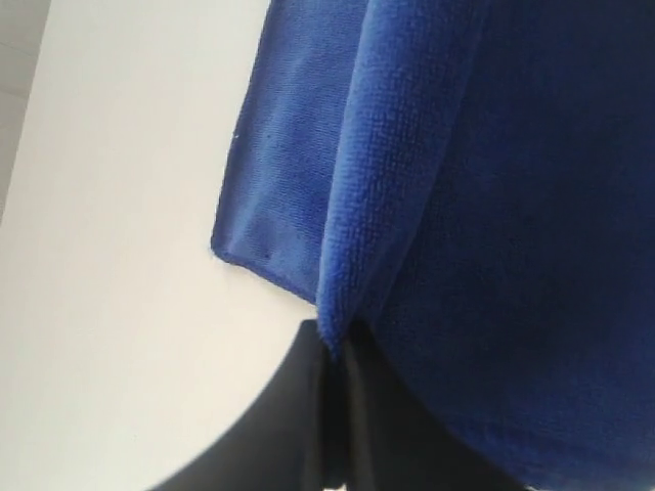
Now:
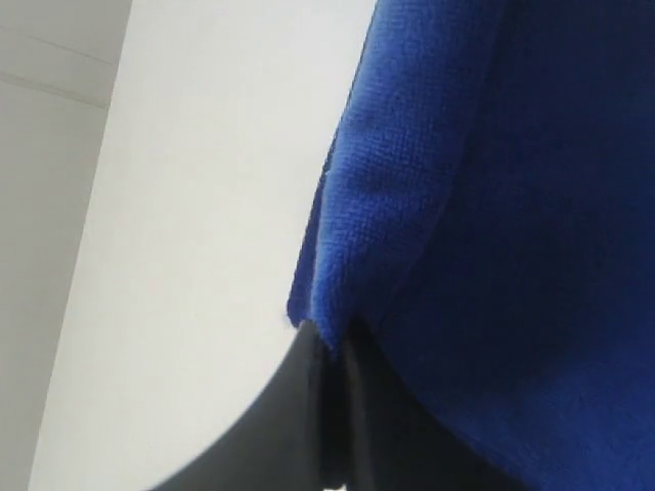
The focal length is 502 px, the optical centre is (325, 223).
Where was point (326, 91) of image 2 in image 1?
[234, 66]
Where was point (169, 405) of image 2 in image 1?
[100, 329]
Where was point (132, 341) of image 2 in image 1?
[63, 282]
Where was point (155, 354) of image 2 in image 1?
[86, 290]
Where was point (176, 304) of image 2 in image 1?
[106, 245]
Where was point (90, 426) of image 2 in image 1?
[21, 363]
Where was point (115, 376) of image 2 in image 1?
[46, 316]
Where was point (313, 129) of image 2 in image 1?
[224, 95]
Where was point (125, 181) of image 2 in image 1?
[55, 145]
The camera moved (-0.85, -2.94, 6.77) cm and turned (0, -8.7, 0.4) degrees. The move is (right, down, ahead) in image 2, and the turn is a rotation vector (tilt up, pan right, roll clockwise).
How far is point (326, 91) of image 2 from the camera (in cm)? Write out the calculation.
Match in image 1: (234, 66)
Lens distortion: small
With the camera's turn undone = (234, 66) rotated by (0, 8.7, -0.4) degrees = (310, 69)
Shift in y = 69 - 91 = -22 px
Pixels from centre = 69 - 223 = -154 px
Depth = (focal length * move down - pixels from centre * move ahead) / shift = (502 * (-2.94) - (-154) * 6.77) / (-22) = (-1475.88 - (-1042.58)) / (-22) = -433.3 / (-22) = 19.7 cm
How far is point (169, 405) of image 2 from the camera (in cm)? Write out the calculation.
Match in image 1: (100, 329)
Lens distortion: small
With the camera's turn undone = (100, 329) rotated by (0, 8.7, -0.4) degrees = (187, 325)
Shift in y = 325 - 405 = -80 px
Pixels from centre = 325 - 223 = 102 px
Depth = (focal length * move down - pixels from centre * move ahead) / shift = (502 * (-2.94) - 102 * 6.77) / (-80) = (-1475.88 - 690.54) / (-80) = -2166.42 / (-80) = 27.1 cm
